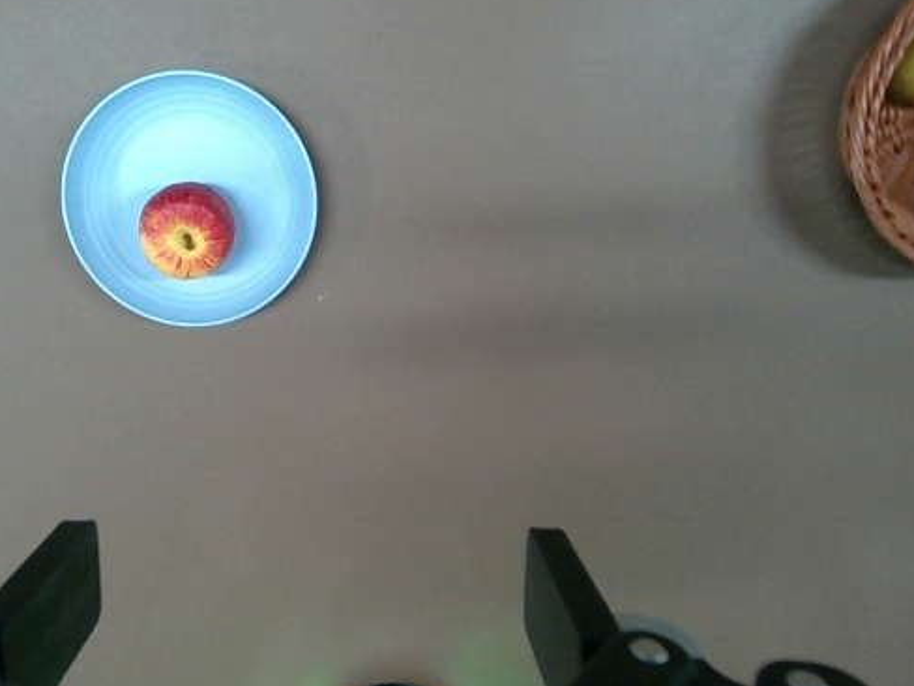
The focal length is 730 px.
### Tell me how far into the scene the apple at x=186, y=225 sits, measured from the camera. Roughly is fine.
Roughly 53 cm

### Tell me how far into the scene the oval wicker basket sits, measured from the camera. Roughly is fine.
Roughly 57 cm

### Tell me how far into the scene the blue plate sits, measured from the camera. Roughly is fine.
Roughly 57 cm

### Before I do anything, I need to know how wide the blue plate is. Roughly is fine.
Roughly 20 cm

### Can the hand, opened 12 cm, get around the apple at x=186, y=225? Answer yes or no.
Yes

